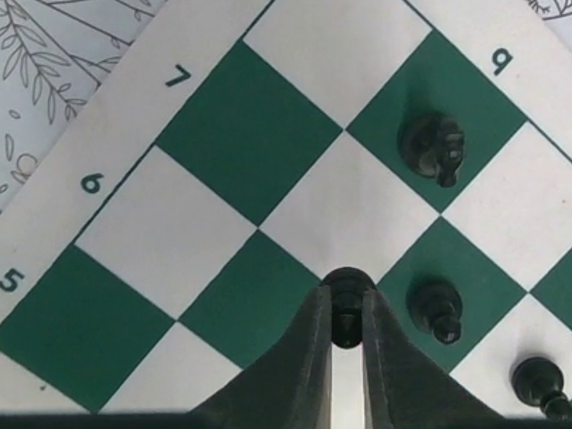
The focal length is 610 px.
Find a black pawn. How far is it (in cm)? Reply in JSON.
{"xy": [538, 380], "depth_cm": 18.5}
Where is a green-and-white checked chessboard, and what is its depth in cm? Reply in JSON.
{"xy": [222, 184], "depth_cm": 17.0}
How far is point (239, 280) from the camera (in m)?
0.18
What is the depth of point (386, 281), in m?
0.18
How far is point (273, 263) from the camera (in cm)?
17.6
